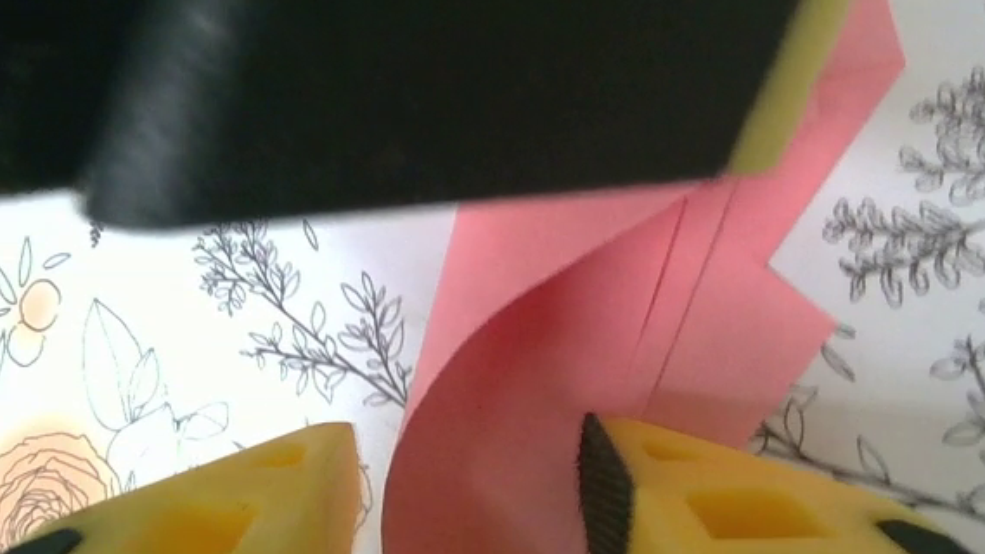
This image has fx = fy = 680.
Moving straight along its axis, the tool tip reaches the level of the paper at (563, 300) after 0.6 in.
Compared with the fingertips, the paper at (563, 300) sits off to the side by 0.5 in to the right.
